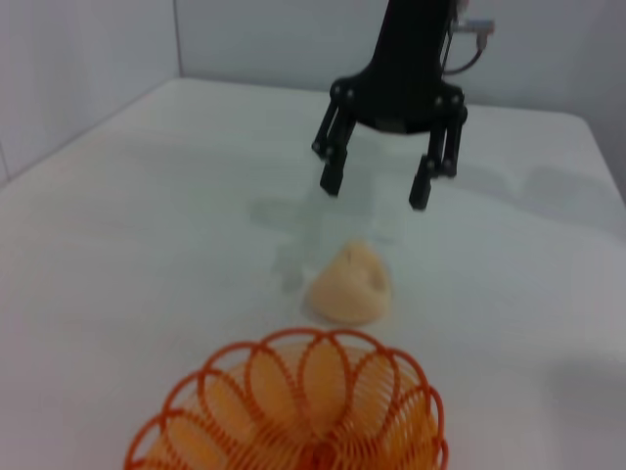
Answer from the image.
### Tell me if the pastry near <351, 286> would slide into a 8.4 centimetres opening without touching the sides.
A) No B) Yes
B) Yes

### Out of the basket near <304, 412> and the pastry near <351, 286>, which is closer in?
A) the pastry B) the basket
B) the basket

### how far is the basket near <304, 412> from the pastry near <351, 286> in real life
A) 3.8 centimetres B) 10.9 centimetres C) 2.3 centimetres D) 6.5 centimetres
B) 10.9 centimetres

